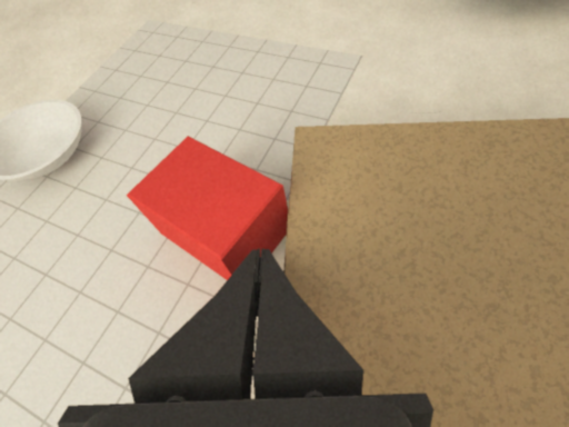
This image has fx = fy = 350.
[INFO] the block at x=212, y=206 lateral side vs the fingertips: left
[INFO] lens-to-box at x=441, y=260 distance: 16.0 cm
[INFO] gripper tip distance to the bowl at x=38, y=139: 22.6 cm
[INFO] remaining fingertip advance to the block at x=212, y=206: 1.0 cm
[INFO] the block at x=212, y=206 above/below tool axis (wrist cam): up: 2.7 cm
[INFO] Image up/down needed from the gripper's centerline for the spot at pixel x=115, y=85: up
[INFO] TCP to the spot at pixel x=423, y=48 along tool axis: 16.0 cm
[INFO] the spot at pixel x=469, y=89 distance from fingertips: 20.3 cm
